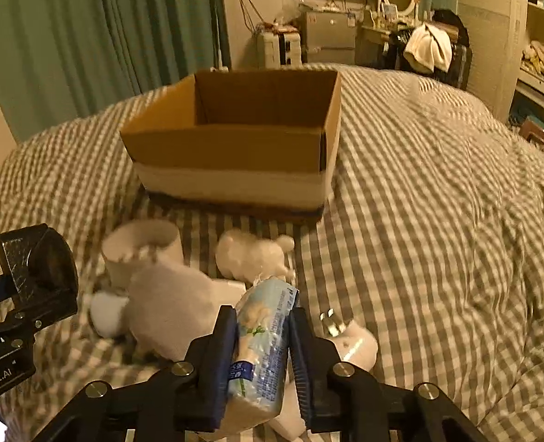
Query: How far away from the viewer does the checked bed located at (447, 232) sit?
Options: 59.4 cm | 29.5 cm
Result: 29.5 cm
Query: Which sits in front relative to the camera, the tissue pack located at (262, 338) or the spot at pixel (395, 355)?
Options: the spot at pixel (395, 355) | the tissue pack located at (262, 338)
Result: the tissue pack located at (262, 338)
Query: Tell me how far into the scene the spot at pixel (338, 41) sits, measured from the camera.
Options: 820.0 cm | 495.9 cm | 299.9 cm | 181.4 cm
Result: 181.4 cm
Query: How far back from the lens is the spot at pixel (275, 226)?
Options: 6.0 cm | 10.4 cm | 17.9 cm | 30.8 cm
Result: 30.8 cm
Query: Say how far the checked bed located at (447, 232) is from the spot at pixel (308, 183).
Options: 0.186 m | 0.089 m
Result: 0.186 m
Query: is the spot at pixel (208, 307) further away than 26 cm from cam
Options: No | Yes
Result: No
